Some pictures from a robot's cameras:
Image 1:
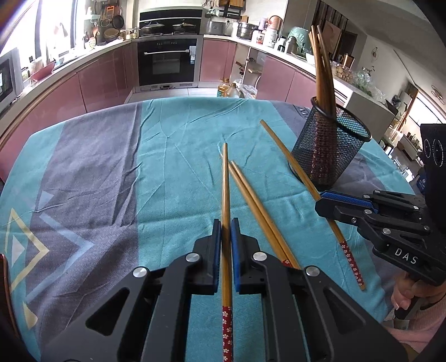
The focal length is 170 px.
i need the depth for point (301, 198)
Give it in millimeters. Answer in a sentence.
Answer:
Relative to the camera, point (301, 198) sits at a depth of 184 mm.
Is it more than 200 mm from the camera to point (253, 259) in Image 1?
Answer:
no
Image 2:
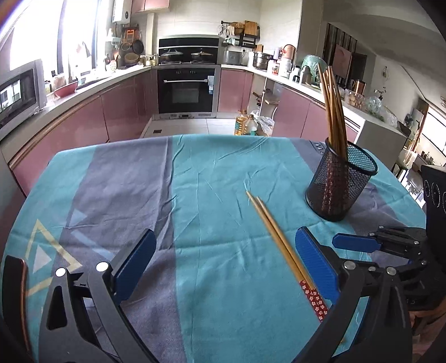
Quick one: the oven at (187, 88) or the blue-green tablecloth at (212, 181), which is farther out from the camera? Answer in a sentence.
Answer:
Of the pair the blue-green tablecloth at (212, 181) and the oven at (187, 88), the one farther out is the oven.
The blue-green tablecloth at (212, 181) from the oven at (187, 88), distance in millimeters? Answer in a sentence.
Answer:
The oven at (187, 88) lies at a distance from the blue-green tablecloth at (212, 181) of about 2154 mm.
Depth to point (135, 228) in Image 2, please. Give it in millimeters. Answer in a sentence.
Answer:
Looking through the camera, point (135, 228) in Image 2 is about 176 mm away.
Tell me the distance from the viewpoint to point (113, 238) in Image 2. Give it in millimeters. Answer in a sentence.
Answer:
Along the camera's viewing axis, point (113, 238) in Image 2 is 161 mm out.
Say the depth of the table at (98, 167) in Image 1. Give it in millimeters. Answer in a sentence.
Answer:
The z-distance from the camera to the table at (98, 167) in Image 1 is 168 mm.
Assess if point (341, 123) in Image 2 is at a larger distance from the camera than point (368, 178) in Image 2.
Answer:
yes
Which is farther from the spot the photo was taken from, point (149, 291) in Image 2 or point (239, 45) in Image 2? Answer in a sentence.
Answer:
When point (149, 291) in Image 2 and point (239, 45) in Image 2 are compared by camera distance, the farther is point (239, 45) in Image 2.
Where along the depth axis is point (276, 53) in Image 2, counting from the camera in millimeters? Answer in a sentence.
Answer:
Point (276, 53) in Image 2 lies at roughly 1452 mm from the camera.
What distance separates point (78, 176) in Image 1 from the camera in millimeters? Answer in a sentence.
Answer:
The distance between the camera and point (78, 176) in Image 1 comes out to 154 mm.
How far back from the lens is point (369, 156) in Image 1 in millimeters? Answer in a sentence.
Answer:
The camera sees point (369, 156) in Image 1 at a depth of 282 mm.
